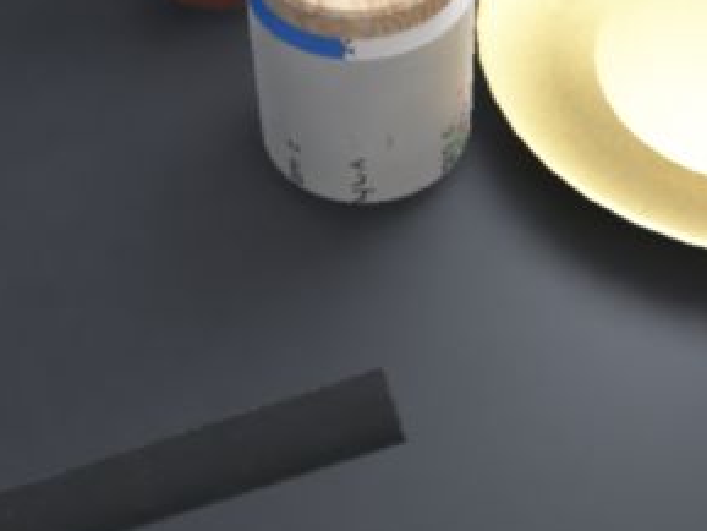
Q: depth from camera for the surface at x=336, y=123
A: 58.8 centimeters
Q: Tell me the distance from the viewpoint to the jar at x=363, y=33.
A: 55.2 centimeters
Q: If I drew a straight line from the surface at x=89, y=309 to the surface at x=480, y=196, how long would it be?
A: 16.8 centimeters
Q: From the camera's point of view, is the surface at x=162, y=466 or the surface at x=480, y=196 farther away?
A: The surface at x=480, y=196
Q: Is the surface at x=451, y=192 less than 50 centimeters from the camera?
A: No
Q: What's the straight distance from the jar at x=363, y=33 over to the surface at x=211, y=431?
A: 19.4 centimeters
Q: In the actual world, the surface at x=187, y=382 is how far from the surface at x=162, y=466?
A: 17.3 centimeters
